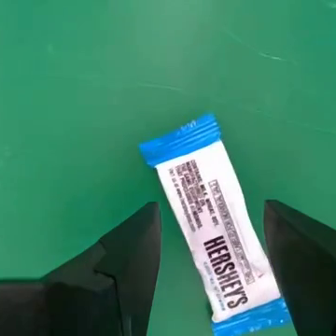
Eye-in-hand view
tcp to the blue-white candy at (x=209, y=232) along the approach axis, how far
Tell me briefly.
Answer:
Still 1.5 centimeters.
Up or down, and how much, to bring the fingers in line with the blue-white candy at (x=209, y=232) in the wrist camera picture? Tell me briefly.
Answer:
Should be 1.6 centimeters down.
